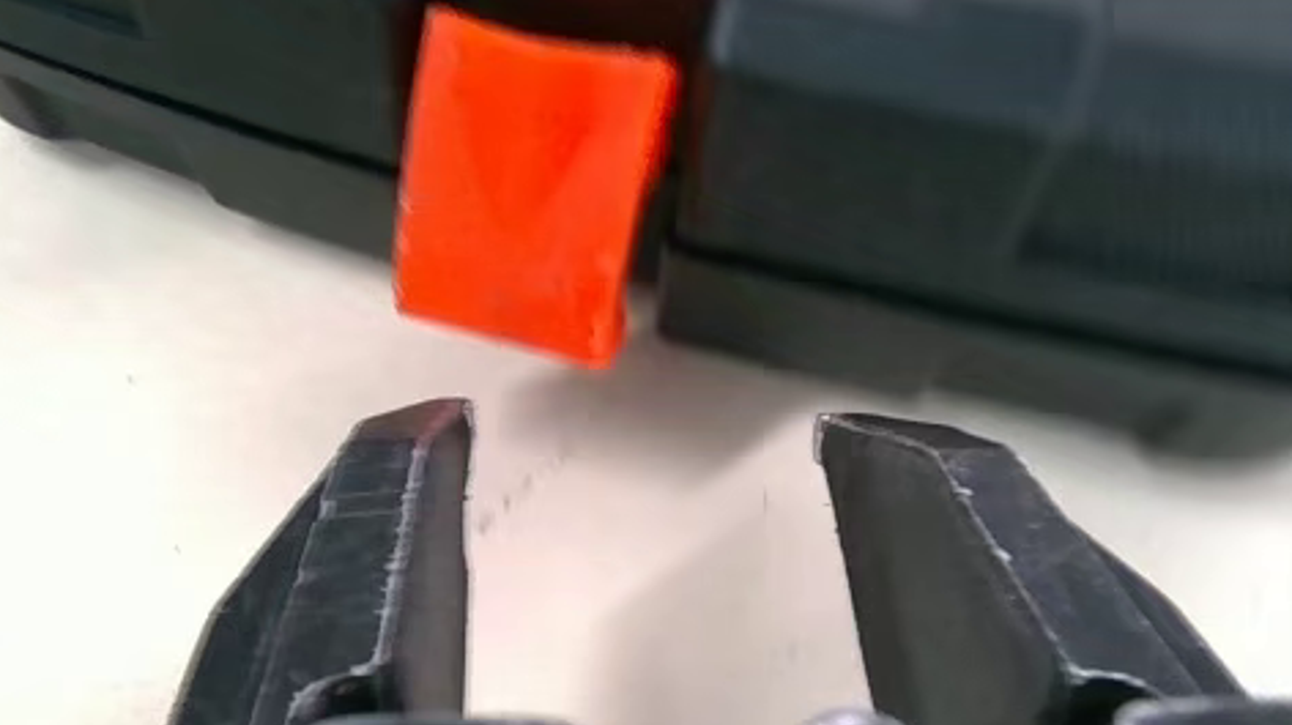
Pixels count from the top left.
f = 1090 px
Question: Tell me how wide the latch near <537, 179> is. (in mm)
Answer: It's about 27 millimetres across.

Question: Work out how far the latch near <537, 179> is from the camera's viewpoint. (in mm)
Answer: Depth: 117 millimetres.

